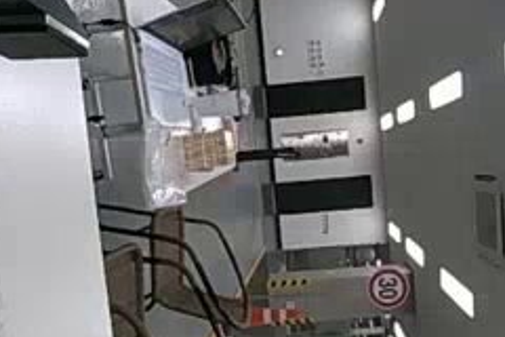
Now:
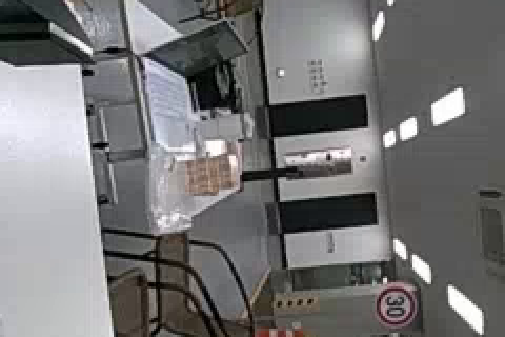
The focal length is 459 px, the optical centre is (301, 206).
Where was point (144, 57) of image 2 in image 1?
[139, 30]
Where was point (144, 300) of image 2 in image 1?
[139, 274]
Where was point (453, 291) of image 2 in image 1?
[445, 275]
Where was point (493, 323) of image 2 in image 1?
[484, 307]
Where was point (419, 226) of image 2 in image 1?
[415, 210]
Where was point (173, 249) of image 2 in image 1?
[168, 225]
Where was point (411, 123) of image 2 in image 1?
[408, 106]
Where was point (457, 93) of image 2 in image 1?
[455, 76]
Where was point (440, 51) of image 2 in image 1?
[440, 33]
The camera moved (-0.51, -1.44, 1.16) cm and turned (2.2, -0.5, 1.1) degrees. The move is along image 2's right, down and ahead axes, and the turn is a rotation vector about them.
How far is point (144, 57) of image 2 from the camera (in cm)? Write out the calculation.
Match in image 1: (139, 30)
Lens distortion: small
Without the rotation = (139, 30) rotated by (-2.2, 0.5, -1.1) degrees = (143, 53)
Parallax in y = 53 - 57 = -4 px, too small to triangulate
Depth by eye ≈ 113.2 cm
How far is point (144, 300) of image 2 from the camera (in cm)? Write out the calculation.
Match in image 1: (139, 274)
Lens distortion: small
Without the rotation = (139, 274) rotated by (-2.2, 0.5, -1.1) degrees = (144, 295)
Parallax in y = 295 - 300 = -5 px, too small to triangulate
Depth by eye ≈ 164.4 cm
